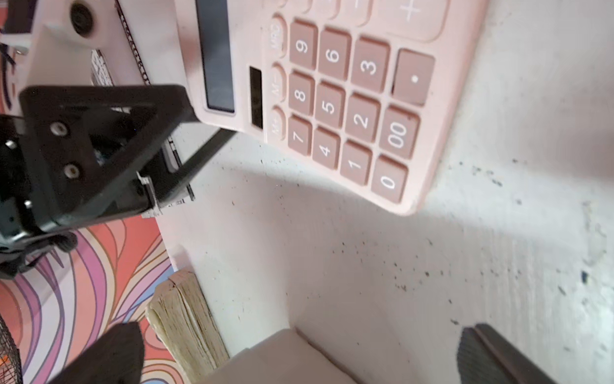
How far does the surface at (560, 189) lie from the point of view of this shot in centimetres? Say it as you would aloud.
=> Eleven centimetres
What's the distance from my viewpoint to the surface at (287, 352) in centimetres? Say it as you would aloud.
=> Twenty-nine centimetres
Order the surface at (505, 180) and the surface at (4, 196) by distance to the camera: which is closest?
=> The surface at (505, 180)
What distance is the surface at (554, 237) from the camera at in centimetres? Say it as you would aloud.
=> Twelve centimetres
How far into the scene is the surface at (584, 337), counting from the camera in centimetres? Say it as you would aloud.
=> Twelve centimetres
What is the direct line distance between the surface at (584, 337) and the surface at (311, 161) in centimetres? Say it as you would aloud.
=> Twelve centimetres
